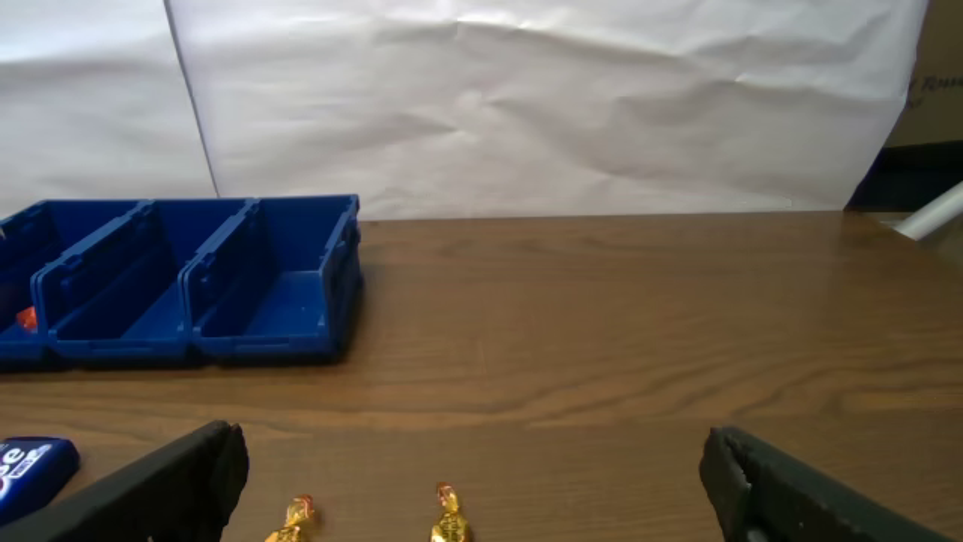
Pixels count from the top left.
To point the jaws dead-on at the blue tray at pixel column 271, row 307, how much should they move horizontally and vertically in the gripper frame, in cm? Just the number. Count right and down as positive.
-19.3, 16.2
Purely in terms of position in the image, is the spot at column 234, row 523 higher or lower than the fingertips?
lower
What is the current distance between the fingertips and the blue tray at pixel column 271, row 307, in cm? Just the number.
39.2
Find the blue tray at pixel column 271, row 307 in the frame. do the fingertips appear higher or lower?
lower
